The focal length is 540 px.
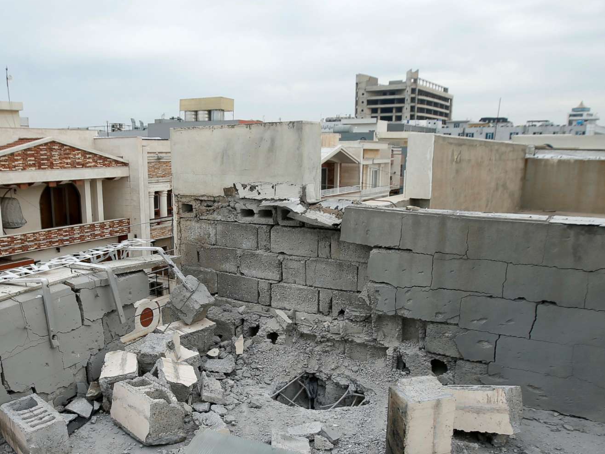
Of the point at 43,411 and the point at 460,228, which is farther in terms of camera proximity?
the point at 460,228

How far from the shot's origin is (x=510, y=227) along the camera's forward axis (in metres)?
4.92

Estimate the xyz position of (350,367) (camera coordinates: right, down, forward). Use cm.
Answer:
(49, 149, 565)

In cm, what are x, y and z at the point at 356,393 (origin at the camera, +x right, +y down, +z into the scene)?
(53, 170, 540)

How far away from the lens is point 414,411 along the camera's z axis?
12.7ft

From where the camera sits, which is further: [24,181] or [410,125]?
[410,125]

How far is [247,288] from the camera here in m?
6.23

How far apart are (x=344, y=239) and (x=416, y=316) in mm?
1034

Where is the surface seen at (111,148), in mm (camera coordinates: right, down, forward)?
(-7310, -2956, 20036)

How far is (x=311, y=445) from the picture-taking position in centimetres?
428

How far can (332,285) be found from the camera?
18.9 feet

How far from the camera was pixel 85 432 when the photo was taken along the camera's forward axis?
4294 millimetres

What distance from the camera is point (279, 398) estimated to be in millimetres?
5442

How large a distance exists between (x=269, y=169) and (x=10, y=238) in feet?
39.5

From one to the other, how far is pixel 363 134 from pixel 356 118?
624 inches

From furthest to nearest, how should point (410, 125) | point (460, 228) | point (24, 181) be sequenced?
point (410, 125), point (24, 181), point (460, 228)

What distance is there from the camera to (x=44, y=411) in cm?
407

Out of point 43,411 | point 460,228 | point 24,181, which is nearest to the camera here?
point 43,411

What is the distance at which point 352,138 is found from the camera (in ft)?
123

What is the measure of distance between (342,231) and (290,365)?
1.55 metres

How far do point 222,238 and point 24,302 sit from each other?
8.20 ft

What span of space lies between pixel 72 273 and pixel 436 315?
360 cm

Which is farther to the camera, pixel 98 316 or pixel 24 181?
pixel 24 181
